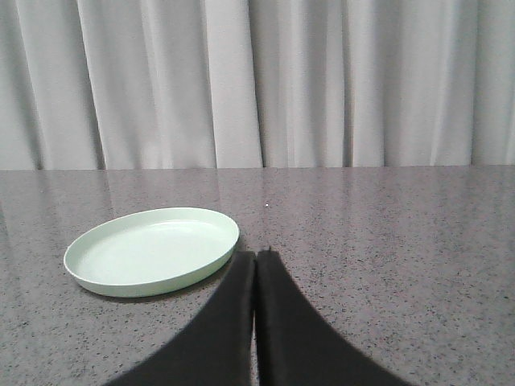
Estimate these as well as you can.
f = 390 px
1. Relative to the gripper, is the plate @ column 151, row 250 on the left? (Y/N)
Y
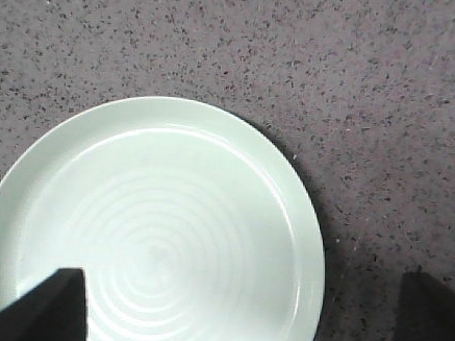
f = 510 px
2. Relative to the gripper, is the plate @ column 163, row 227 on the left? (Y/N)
Y
